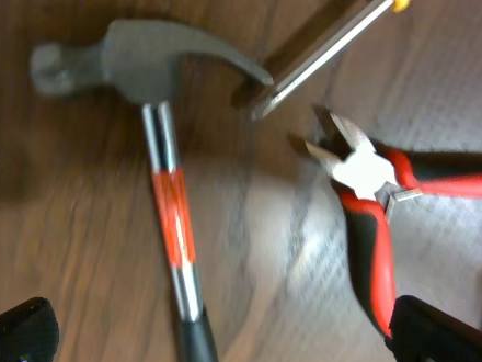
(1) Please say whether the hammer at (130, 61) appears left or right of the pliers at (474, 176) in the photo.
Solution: Left.
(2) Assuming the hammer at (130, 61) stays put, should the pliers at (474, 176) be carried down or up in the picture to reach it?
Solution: Up.
